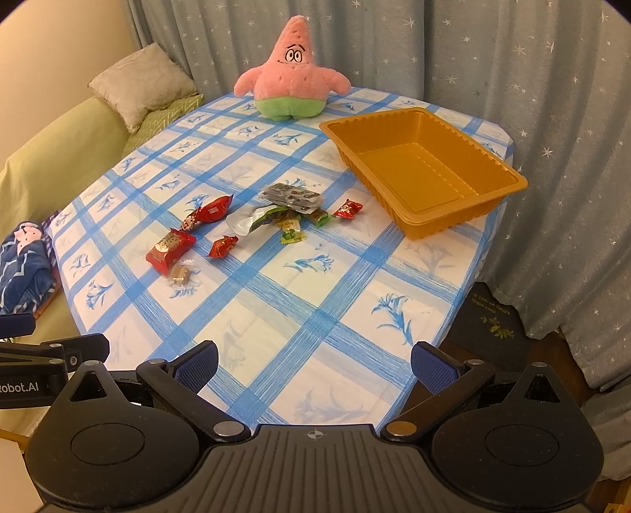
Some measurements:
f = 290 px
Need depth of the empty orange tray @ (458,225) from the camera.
36.5 cm

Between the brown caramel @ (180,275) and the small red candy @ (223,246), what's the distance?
6.8 cm

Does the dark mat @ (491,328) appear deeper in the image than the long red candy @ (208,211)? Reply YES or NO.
YES

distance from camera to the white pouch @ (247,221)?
37.1 cm

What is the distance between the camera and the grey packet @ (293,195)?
36.9 cm

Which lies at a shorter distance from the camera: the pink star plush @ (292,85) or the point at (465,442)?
the point at (465,442)

